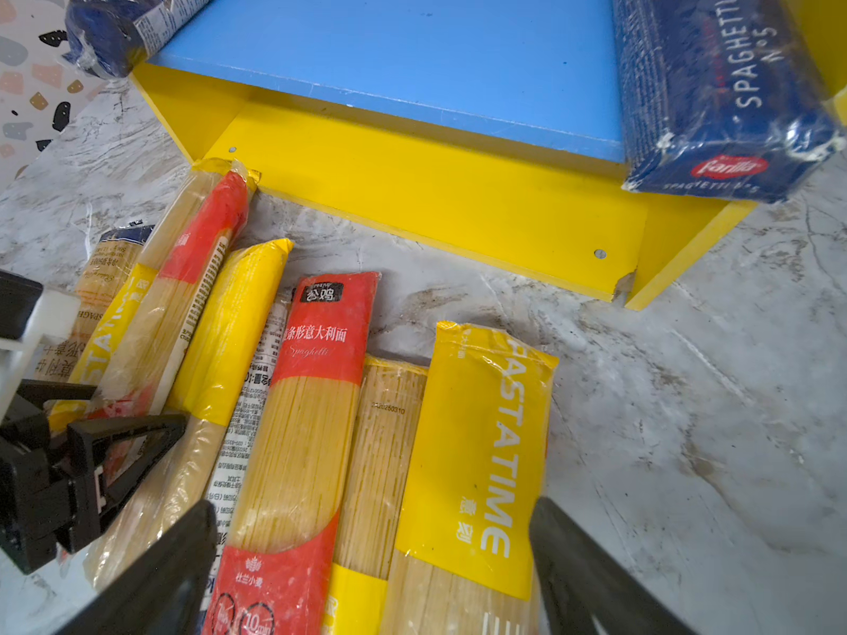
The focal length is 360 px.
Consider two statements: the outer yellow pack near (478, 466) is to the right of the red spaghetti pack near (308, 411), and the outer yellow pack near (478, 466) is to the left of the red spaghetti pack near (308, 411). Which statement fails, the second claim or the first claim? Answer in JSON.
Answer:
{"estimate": "the second claim"}
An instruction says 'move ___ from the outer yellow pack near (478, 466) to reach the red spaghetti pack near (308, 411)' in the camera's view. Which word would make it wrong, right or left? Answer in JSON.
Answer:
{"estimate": "right"}
